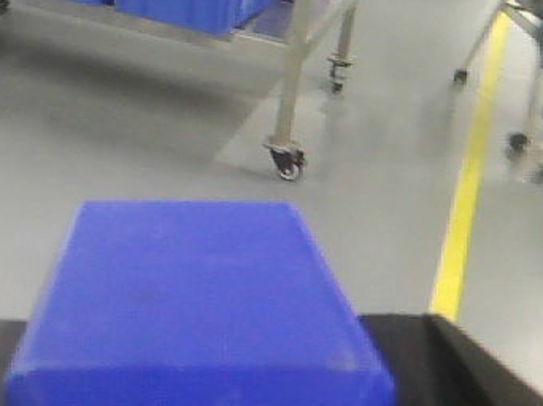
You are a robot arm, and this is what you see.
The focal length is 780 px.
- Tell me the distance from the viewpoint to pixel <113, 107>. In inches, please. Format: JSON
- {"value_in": 95.6}
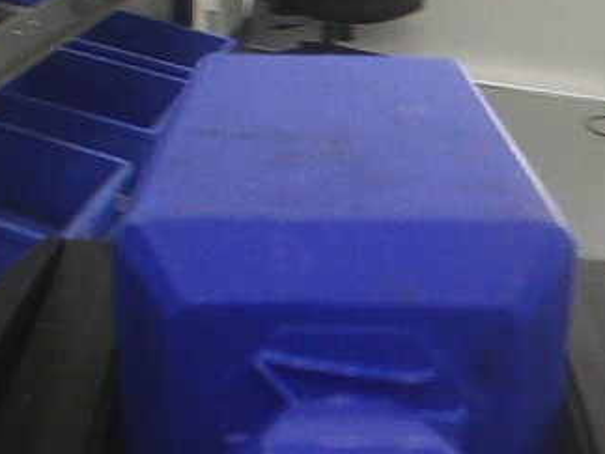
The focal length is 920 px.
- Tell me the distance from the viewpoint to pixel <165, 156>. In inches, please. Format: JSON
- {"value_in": 3.9}
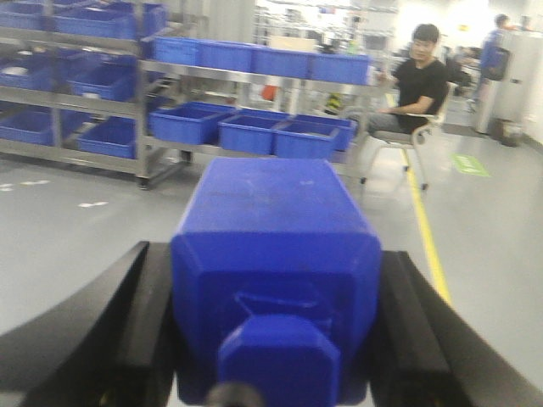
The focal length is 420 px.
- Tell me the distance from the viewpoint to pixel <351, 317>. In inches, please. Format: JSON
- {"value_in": 3.3}
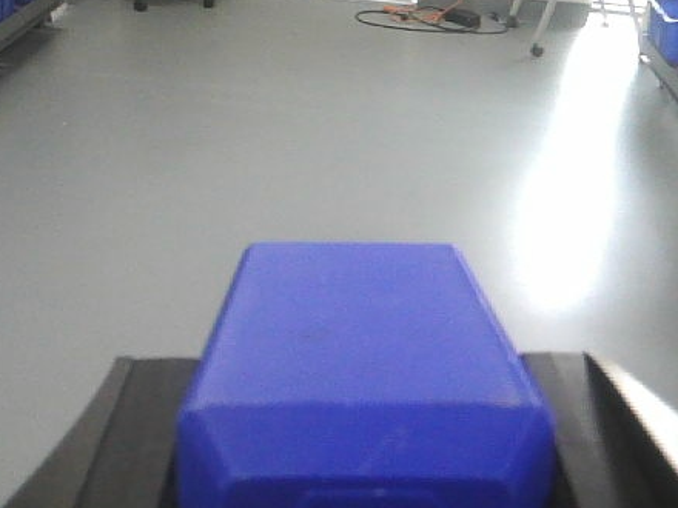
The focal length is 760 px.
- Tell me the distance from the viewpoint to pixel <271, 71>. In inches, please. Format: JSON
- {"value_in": 116.7}
